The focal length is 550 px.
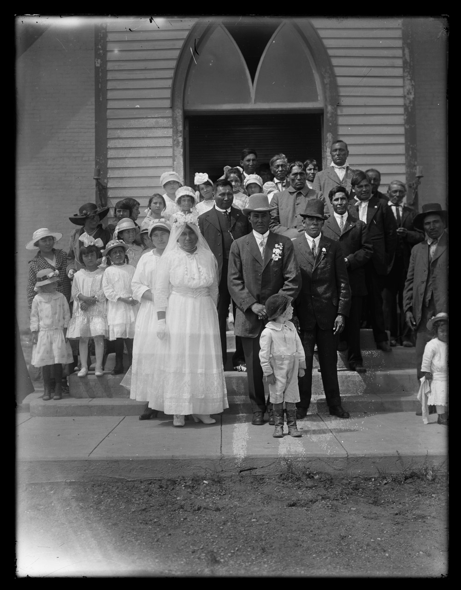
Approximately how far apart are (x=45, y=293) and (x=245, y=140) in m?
4.82

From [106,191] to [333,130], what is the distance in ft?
10.1

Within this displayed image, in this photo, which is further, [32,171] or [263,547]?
[32,171]

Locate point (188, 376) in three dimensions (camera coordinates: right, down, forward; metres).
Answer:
(-0.39, 0.74, 5.06)

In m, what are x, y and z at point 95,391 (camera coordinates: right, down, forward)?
(-1.39, 1.00, 5.69)

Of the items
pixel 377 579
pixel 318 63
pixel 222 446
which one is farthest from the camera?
pixel 318 63

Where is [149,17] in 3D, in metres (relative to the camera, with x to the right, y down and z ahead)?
(-0.61, -2.06, 4.12)

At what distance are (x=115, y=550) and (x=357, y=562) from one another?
4.71 ft

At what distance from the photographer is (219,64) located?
6.99 m

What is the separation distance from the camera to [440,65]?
13.9 feet

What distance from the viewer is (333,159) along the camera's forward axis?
6676 mm

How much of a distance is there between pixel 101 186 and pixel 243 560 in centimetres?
495

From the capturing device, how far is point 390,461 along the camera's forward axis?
168 inches

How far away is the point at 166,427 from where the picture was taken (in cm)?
497

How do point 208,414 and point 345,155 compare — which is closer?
point 208,414

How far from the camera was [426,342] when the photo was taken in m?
5.14

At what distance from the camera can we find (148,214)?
6422 mm

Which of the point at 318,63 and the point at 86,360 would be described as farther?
the point at 318,63

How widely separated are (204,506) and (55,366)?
101 inches

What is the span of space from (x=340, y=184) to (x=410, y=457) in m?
3.48

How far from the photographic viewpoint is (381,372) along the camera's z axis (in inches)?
226

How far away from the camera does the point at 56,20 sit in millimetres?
4043

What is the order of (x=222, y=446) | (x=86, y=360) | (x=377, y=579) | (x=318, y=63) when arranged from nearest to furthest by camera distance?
1. (x=377, y=579)
2. (x=222, y=446)
3. (x=86, y=360)
4. (x=318, y=63)
